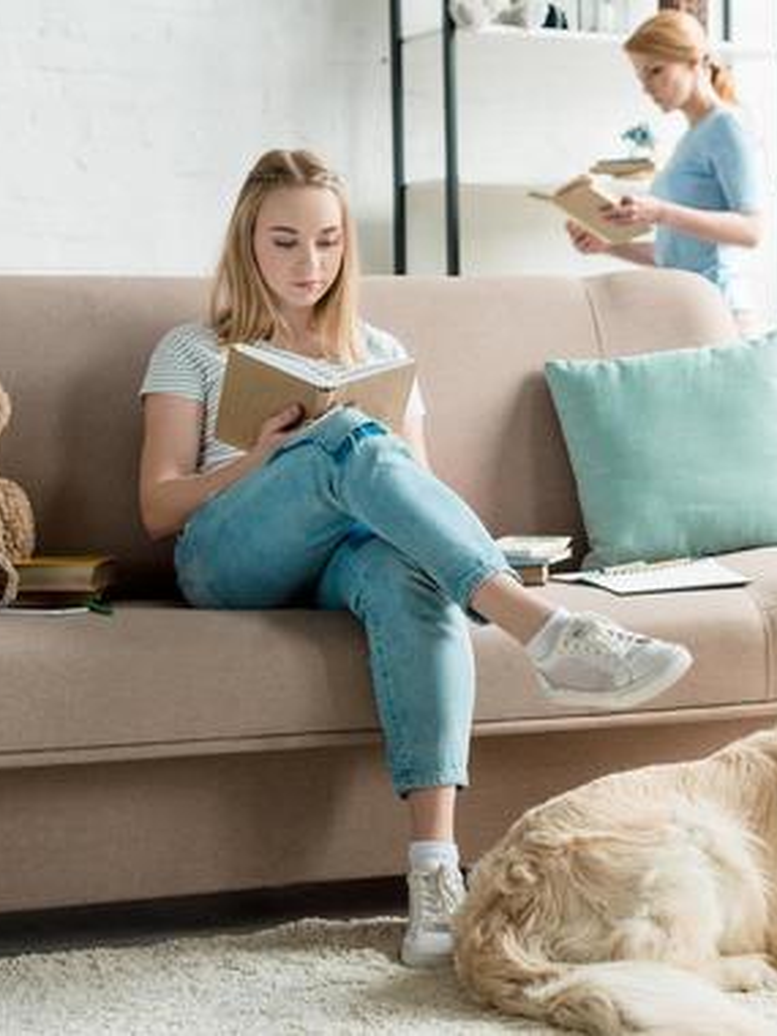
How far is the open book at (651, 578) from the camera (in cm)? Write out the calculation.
Edges: (565, 582), (738, 571)
Physical size ≈ 24.8 cm
Apparent size = √((738 − 565)² + (582 − 571)²) = 173 px
Focal length ≈ 2220 px
Depth = focal length × physical size / apparent size = 2220 × 24.8 / 173 = 318.2 cm
